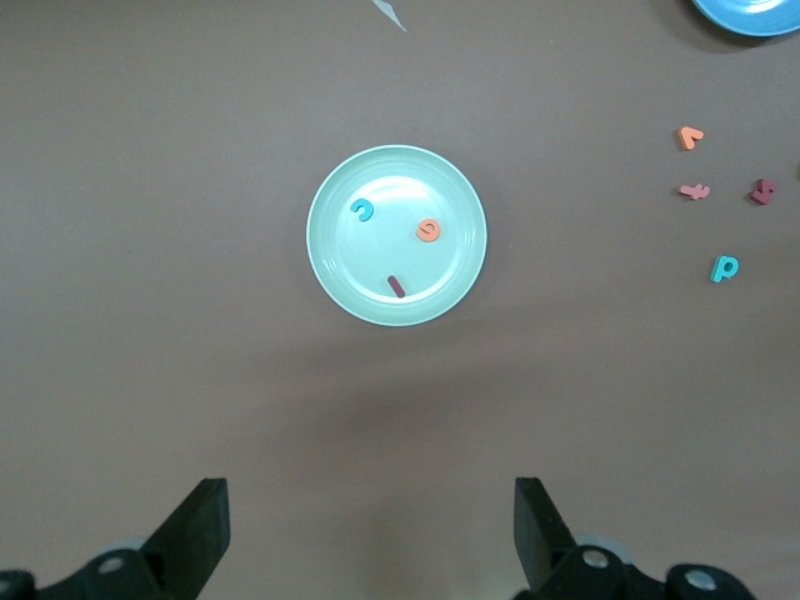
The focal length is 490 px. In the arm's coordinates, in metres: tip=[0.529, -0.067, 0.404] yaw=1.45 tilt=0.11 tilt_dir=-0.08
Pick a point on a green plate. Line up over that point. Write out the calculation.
Green plate: at (409, 186)
Spot straight below the gripper: (393, 291)
Offset right in the image ≈ 0.020 m
Offset up in the image ≈ 0.117 m
Image right, in the arm's axes = (cos(yaw), sin(yaw)) = (cos(1.45), sin(1.45)) = (0.121, 0.993)
Image up, in the arm's axes = (-sin(yaw), cos(yaw)) = (-0.993, 0.121)
Move = offset right × image right + offset up × image up = 0.020 × (0.121, 0.993) + 0.117 × (-0.993, 0.121) = (-0.114, 0.034) m
Goal = tip + move = (0.529, -0.067) + (-0.114, 0.034) = (0.415, -0.033) m
Distance to move = √((-0.114)² + 0.034²) = 0.119 m
Lined up to begin with (within 0.02 m)? 0.119 ≥ 0.02, so no
